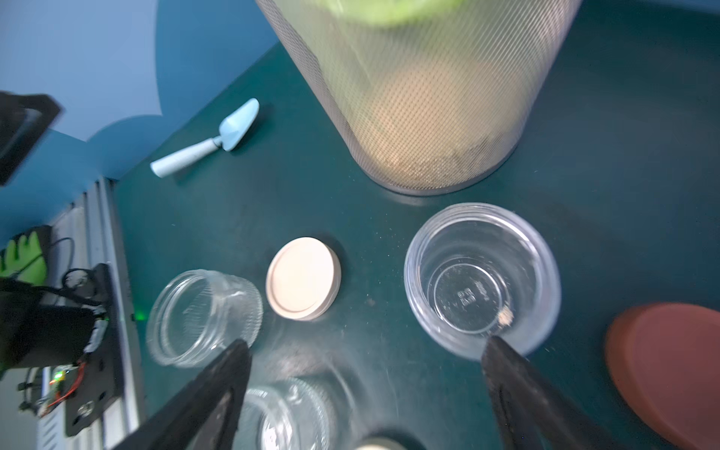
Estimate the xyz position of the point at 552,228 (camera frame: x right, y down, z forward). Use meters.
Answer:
(0.179, 0.014, 0.235)

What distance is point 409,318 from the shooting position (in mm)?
239

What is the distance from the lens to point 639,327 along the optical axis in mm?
178

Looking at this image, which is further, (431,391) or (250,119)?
(250,119)

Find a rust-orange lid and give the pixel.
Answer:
[669, 370]

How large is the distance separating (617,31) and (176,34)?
0.663 m

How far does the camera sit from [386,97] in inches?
6.64

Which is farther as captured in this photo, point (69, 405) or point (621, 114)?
point (69, 405)

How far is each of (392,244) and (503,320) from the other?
0.387 feet

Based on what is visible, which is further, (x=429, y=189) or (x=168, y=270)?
(x=168, y=270)

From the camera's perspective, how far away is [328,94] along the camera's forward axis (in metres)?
0.210

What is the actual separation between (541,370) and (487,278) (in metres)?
0.072

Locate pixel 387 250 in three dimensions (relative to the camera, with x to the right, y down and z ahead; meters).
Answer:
(0.030, 0.038, 0.274)

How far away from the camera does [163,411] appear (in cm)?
6.3

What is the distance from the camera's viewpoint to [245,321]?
253 mm

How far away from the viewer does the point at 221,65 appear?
51.1 centimetres

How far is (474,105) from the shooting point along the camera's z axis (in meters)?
0.179

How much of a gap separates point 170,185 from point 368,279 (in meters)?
0.396
